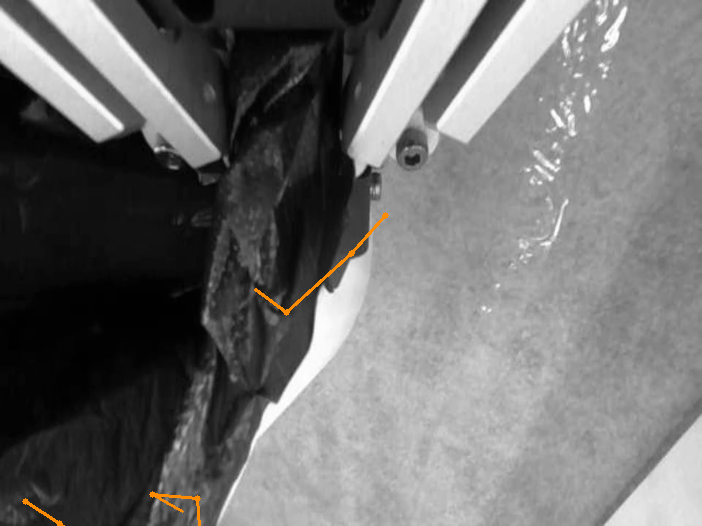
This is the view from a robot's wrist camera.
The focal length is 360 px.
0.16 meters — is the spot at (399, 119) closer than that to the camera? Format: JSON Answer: {"estimate": true}
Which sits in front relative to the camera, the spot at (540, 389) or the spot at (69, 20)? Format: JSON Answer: {"estimate": "spot at (69, 20)"}
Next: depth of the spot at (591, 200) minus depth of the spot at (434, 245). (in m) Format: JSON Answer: {"estimate_m": -0.087}
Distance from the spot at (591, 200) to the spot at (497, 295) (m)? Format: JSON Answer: {"estimate_m": 0.128}
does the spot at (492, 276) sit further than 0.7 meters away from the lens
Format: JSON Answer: {"estimate": false}
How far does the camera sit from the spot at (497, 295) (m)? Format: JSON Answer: {"estimate_m": 0.439}
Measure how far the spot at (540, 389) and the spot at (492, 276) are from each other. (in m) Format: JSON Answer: {"estimate_m": 0.143}
